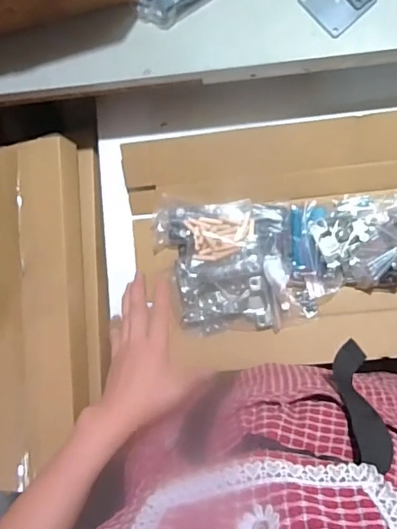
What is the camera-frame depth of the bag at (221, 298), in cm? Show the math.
Edges: (179, 303), (279, 304)
Actual size across the view ≈ 12.4 cm
Apparent size = √((279 − 179)² + (304 − 303)²) = 100 px
Focal length ≈ 490 px
Distance from the camera = focal length × actual size ÷ apparent size = 490 × 12.4 ÷ 100 = 60.8 cm
